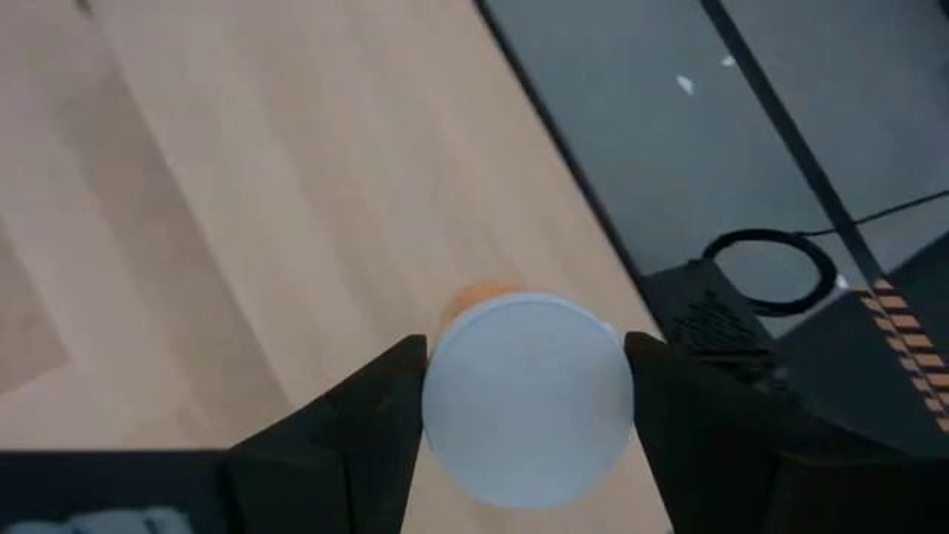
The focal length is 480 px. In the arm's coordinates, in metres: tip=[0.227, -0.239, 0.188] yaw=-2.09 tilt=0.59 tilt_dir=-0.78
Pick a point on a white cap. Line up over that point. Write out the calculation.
White cap: pixel (522, 393)
Spot straight below the gripper: (523, 351)
Gap right in the picture ~ -0.003 m
Gap up in the picture ~ -0.009 m
Picture right, in the arm's axes = (cos(yaw), sin(yaw)) = (cos(-2.09), sin(-2.09)) = (-0.496, -0.868)
Picture up, in the arm's axes = (-sin(yaw), cos(yaw)) = (0.868, -0.496)
Move = gap right * picture right + gap up * picture up = -0.003 * (-0.496, -0.868) + (-0.009) * (0.868, -0.496) = (-0.006, 0.007) m
Target = tip + move = (0.227, -0.239) + (-0.006, 0.007) = (0.221, -0.232) m
Distance to move = sqrt((-0.006)**2 + 0.007**2) = 0.009 m
Lined up before the move (within 0.02 m)? 0.009 < 0.02, so yes
